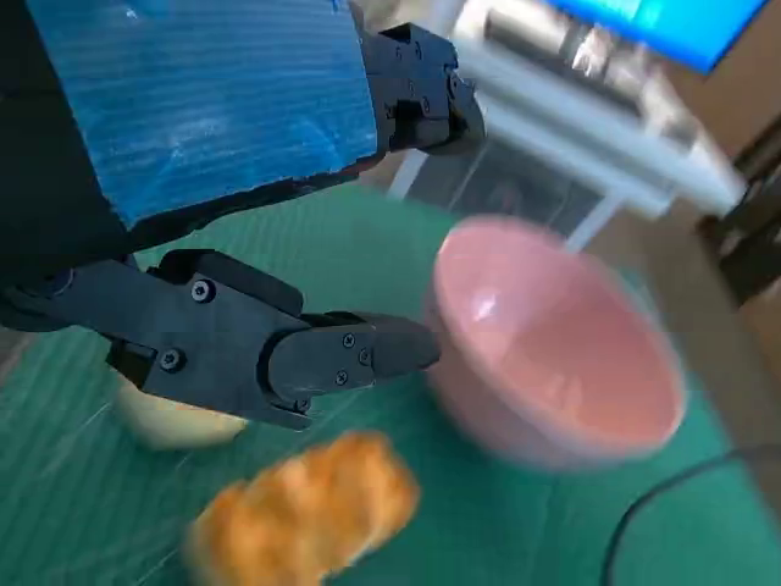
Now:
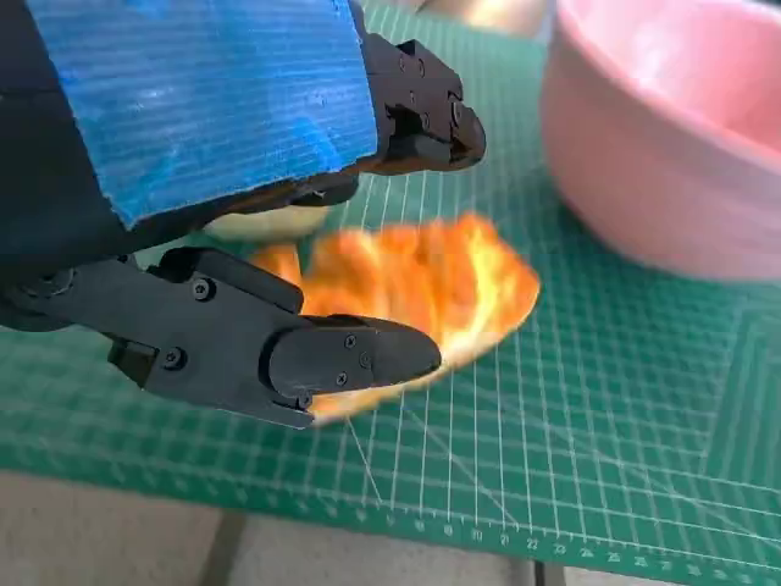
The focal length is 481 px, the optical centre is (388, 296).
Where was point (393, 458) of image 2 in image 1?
out of view
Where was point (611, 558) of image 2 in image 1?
out of view
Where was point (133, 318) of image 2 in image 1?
on the gripper
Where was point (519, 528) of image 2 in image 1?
out of view
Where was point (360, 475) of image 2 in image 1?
out of view
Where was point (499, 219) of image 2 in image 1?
[377, 403]
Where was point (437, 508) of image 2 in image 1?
out of view
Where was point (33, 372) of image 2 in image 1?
out of view
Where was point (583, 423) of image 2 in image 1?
out of view
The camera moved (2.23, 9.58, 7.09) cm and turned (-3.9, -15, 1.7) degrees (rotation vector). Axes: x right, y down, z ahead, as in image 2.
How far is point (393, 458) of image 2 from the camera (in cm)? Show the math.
Match in image 1: out of view, so can't triangulate
Depth by eye ≈ 16.8 cm
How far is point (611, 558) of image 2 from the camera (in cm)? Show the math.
Match in image 1: out of view, so can't triangulate
Depth by eye ≈ 16.2 cm
